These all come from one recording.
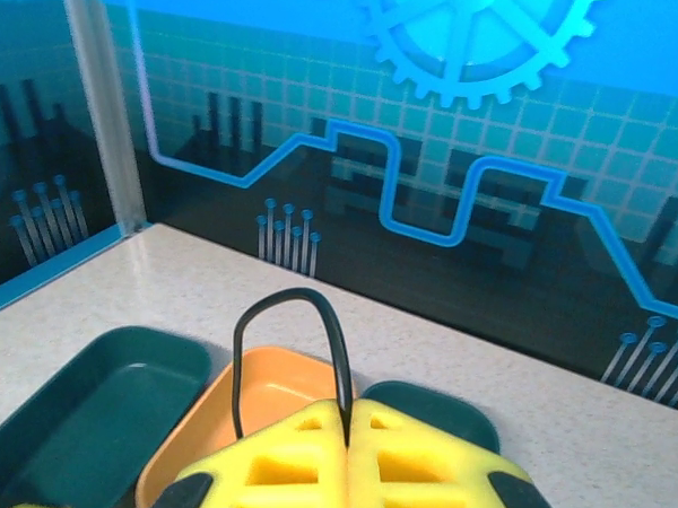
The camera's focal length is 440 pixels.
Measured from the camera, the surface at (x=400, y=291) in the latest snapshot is 74.8cm away.
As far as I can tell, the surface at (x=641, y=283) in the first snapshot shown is 57.4cm from the camera.
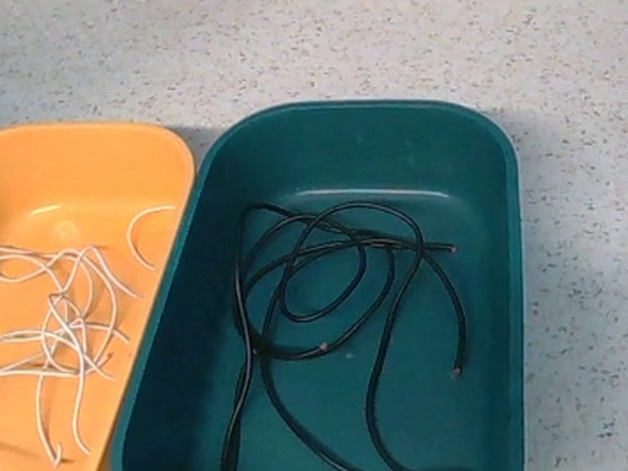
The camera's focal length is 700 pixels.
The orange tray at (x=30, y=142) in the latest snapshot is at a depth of 42.2cm.
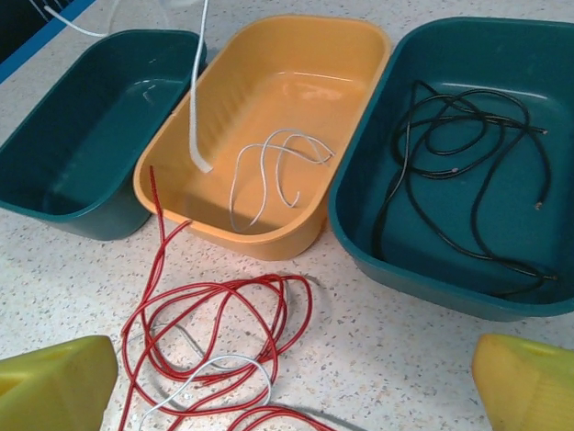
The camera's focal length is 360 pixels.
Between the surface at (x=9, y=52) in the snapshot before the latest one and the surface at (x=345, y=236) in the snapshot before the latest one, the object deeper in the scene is the surface at (x=9, y=52) in the snapshot before the latest one.
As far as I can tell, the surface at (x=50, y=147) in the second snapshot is 42.3cm from the camera.
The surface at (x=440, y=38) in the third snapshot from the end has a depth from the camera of 54.8cm.
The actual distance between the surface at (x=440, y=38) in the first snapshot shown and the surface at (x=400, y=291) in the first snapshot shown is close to 38.7cm.
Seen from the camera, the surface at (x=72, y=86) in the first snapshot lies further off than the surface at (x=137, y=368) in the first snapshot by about 15.9cm.
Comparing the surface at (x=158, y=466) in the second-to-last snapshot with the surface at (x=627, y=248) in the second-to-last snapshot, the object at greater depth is the surface at (x=627, y=248) in the second-to-last snapshot.
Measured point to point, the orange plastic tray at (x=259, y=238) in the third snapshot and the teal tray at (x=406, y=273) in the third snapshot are 9.4cm apart.
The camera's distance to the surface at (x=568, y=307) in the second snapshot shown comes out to 35.9cm.
